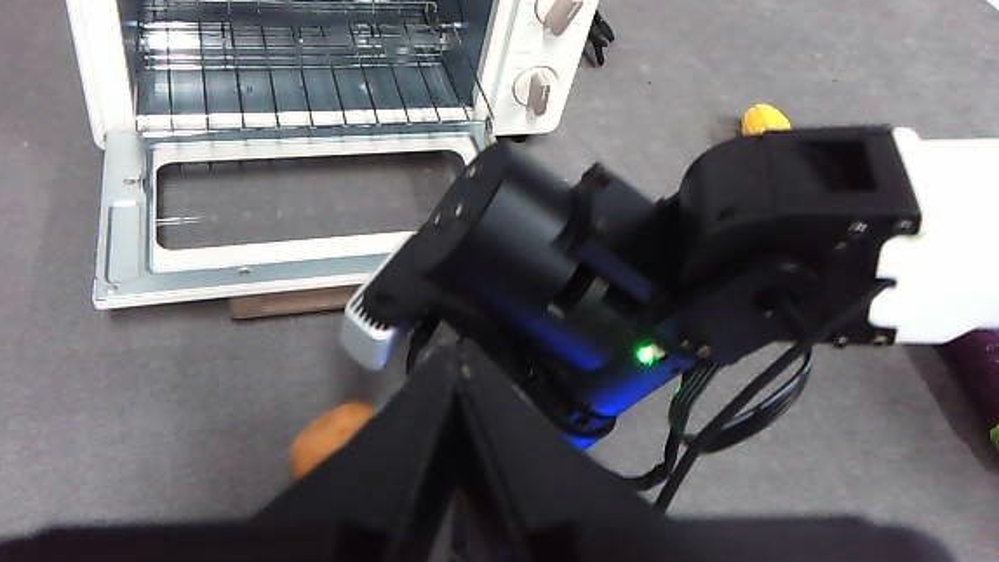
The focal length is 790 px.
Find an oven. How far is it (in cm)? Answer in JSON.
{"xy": [239, 54], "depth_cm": 65.8}
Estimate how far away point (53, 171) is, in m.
0.59
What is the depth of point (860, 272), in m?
0.27
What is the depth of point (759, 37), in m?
0.90
